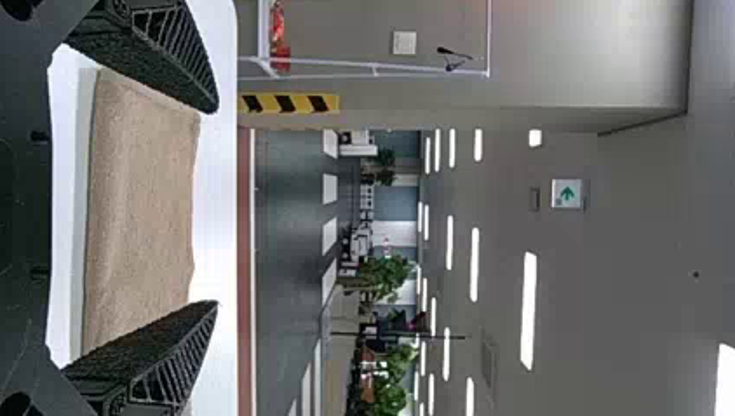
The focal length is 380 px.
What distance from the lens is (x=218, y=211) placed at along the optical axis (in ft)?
1.86

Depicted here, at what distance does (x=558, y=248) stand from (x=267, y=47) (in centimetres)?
303.4

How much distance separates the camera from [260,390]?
134.44 inches

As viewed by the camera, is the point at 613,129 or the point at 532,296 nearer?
the point at 613,129

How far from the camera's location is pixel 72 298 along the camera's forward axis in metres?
0.31

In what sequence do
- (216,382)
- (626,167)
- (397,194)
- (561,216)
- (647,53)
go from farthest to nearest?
(397,194) > (561,216) > (626,167) > (647,53) > (216,382)

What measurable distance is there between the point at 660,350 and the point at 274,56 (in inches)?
108.07

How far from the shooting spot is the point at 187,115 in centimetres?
44.9

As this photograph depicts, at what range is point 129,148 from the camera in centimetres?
34.9

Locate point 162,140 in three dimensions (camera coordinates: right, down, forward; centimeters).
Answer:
(-22.2, -7.4, 40.6)

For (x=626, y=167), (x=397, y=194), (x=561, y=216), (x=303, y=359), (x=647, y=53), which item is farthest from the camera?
(x=397, y=194)

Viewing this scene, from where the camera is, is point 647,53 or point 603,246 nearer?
point 647,53

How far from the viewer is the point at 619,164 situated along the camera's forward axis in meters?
2.60

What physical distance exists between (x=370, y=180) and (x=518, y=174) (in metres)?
5.93

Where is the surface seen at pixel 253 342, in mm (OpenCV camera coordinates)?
(-969, 1140, 3202)

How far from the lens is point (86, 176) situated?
0.32 metres

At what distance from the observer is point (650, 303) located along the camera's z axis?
90.03 inches

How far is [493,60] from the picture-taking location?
2.03 meters

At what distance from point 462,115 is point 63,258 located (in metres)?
2.24

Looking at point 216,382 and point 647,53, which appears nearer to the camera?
point 216,382

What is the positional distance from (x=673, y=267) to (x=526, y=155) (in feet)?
7.63

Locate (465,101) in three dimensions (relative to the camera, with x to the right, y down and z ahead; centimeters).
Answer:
(53.8, -58.1, 205.5)

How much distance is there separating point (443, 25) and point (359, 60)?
0.49 m
